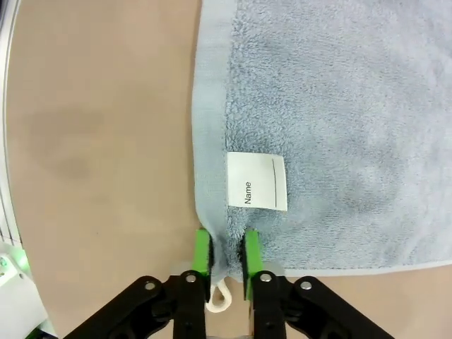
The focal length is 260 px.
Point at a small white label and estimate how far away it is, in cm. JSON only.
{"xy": [256, 174], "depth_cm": 13.9}
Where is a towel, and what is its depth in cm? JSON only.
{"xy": [335, 86], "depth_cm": 12.7}
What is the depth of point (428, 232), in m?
0.15
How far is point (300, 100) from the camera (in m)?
0.13
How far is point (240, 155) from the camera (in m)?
0.14
